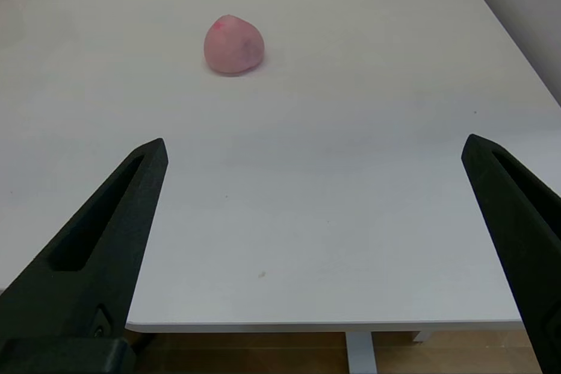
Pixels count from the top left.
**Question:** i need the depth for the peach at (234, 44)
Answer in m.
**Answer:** 0.403 m.

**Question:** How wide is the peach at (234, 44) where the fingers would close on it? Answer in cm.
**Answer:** 6.5 cm.

